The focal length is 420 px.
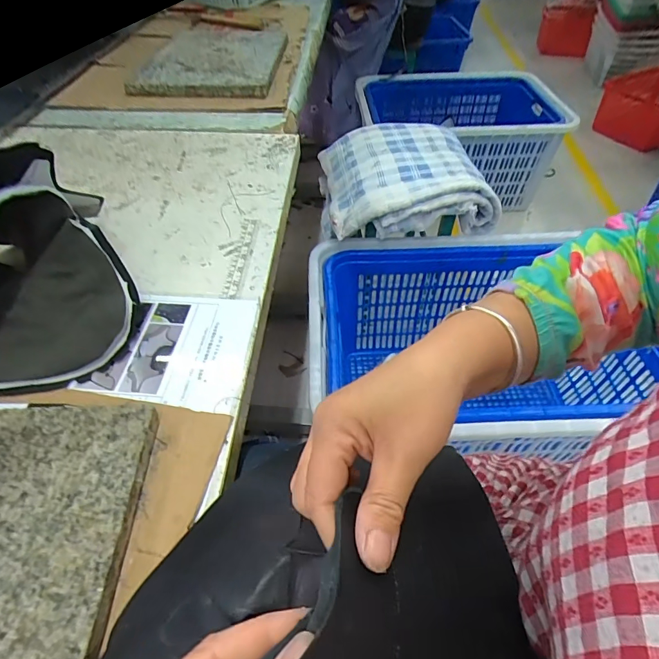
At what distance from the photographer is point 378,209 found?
1019 mm

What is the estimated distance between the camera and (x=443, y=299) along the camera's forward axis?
1.242 metres

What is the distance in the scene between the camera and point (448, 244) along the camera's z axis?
1.124 meters

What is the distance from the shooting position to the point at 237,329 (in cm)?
47.2

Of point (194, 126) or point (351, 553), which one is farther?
point (194, 126)

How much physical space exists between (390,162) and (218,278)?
780 mm

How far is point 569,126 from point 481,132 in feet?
1.155

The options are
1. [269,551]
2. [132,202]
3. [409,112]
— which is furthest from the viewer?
[409,112]

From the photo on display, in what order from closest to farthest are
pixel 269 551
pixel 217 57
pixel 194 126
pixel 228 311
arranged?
pixel 269 551, pixel 228 311, pixel 194 126, pixel 217 57

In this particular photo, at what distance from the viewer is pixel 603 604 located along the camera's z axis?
5.98 inches

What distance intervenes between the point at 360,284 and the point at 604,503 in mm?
1029

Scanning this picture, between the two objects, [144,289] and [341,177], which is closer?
[144,289]

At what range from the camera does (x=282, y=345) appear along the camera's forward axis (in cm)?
137.7

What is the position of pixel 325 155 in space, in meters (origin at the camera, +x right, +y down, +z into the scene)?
(-0.013, -0.527, 1.266)

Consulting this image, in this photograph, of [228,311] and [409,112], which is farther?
[409,112]

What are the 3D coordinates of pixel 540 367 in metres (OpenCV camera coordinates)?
(0.146, 0.027, 0.290)

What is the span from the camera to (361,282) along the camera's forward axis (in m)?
1.174

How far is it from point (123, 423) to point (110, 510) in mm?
74

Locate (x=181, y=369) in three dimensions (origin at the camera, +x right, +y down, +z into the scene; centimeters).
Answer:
(-15.4, 4.1, 43.5)

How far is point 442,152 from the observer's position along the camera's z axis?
1.160 metres

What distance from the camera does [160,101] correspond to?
857 mm

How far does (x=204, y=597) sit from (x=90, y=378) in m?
0.267

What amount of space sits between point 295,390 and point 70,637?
1.027 meters
